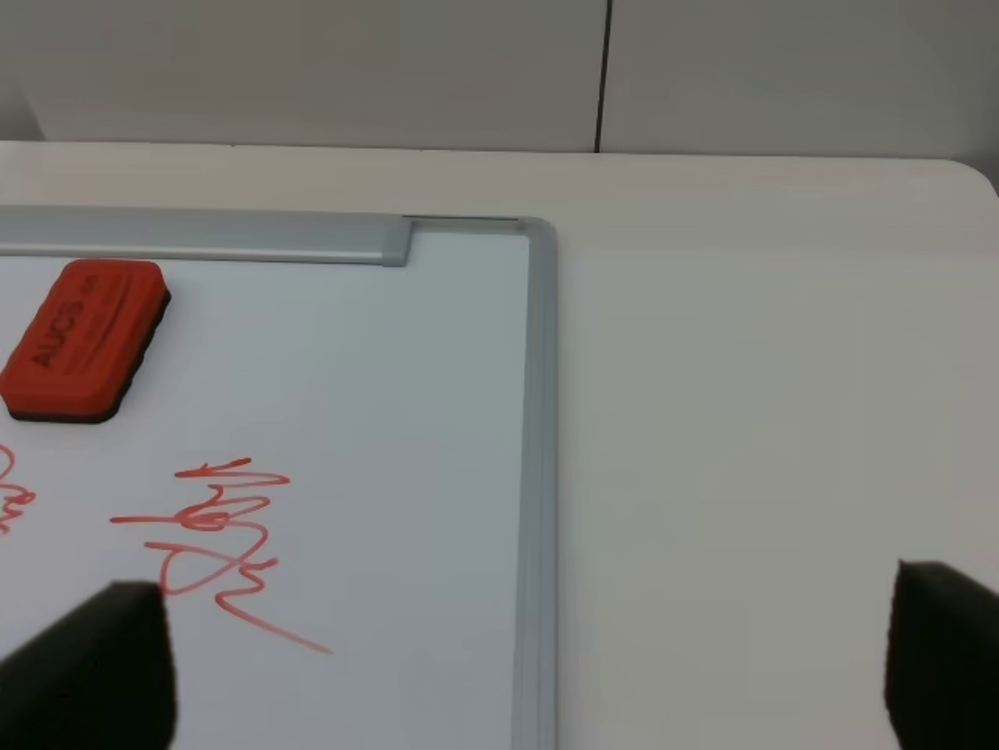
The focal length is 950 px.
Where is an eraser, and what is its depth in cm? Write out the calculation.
Location: (81, 339)
Edge pixels: (35, 316), (138, 367)
Size in the image = sqrt((138 - 35)^2 + (367 - 316)^2) = 115 px
True size ≈ 6.3 cm
Depth = focal length * true size / size in the image = 950 * 6.3 / 115 = 52.0 cm
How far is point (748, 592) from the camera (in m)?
0.418
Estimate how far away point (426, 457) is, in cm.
46.9
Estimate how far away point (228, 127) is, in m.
0.652
